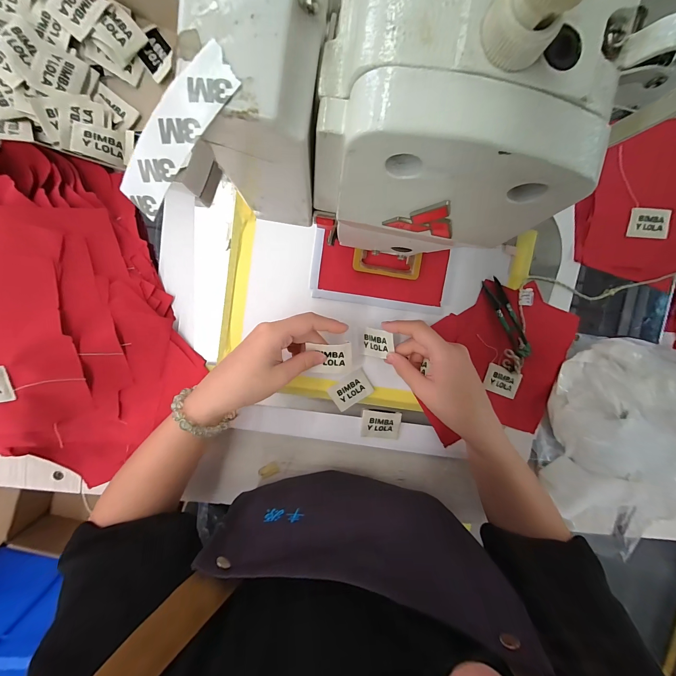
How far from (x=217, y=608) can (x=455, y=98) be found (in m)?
0.317

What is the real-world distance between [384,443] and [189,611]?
0.806ft

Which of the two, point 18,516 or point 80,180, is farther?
point 18,516

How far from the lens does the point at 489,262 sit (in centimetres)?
35.9

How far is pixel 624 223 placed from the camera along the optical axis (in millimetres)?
362

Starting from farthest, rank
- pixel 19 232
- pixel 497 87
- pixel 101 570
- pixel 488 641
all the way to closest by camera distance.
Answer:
pixel 19 232 → pixel 101 570 → pixel 488 641 → pixel 497 87

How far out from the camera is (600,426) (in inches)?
13.31

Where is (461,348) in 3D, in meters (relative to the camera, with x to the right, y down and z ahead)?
(0.122, 0.010, 0.288)

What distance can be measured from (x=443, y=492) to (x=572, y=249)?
367 millimetres

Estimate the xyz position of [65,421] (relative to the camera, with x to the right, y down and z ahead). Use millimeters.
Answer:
(-291, 90, 311)

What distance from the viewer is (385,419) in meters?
0.367

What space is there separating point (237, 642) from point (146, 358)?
0.269 m

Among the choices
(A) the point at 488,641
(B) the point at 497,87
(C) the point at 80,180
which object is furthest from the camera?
(C) the point at 80,180

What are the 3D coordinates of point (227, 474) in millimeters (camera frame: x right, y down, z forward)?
(-147, 180, 385)

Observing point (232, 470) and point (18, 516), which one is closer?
point (232, 470)

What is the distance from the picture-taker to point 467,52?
8.6 centimetres

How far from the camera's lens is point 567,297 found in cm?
37.2

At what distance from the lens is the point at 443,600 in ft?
0.715

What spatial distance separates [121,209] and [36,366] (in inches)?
7.00

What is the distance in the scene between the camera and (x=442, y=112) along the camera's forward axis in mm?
89

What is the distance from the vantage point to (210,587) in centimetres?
21.5

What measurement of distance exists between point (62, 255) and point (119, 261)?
0.146 feet
